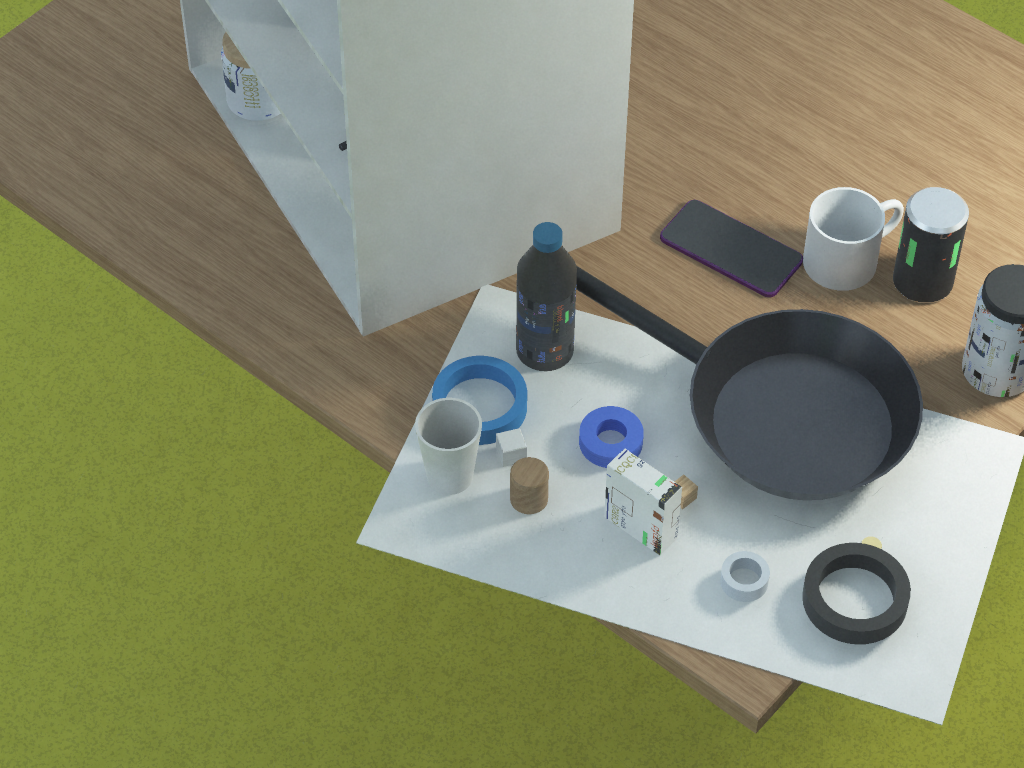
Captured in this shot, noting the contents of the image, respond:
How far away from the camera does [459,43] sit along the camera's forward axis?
2.448 meters

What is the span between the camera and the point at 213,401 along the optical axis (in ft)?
11.980

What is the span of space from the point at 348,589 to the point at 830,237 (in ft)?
3.408

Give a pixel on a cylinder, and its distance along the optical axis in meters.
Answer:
(529, 485), 2.533 meters

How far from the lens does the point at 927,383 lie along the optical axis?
2.677m

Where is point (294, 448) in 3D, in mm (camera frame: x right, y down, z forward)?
(-310, 92, 3600)

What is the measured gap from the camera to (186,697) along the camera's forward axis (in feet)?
10.988

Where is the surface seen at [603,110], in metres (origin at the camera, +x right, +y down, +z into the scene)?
(0.095, -0.285, 2.636)

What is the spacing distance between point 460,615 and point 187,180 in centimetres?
84.8

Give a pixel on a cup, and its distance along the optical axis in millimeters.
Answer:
[449, 443], 2593 millimeters

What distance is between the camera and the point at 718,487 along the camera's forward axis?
2.592 m

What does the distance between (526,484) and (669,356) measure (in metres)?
0.258

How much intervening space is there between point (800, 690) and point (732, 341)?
2.762 ft

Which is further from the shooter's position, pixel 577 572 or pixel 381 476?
pixel 381 476

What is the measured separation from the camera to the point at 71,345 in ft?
12.184

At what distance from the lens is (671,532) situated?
2.528m

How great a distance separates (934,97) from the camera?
2.935 meters

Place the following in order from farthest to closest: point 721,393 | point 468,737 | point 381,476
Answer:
point 381,476
point 468,737
point 721,393

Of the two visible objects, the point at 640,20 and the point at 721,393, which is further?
the point at 640,20
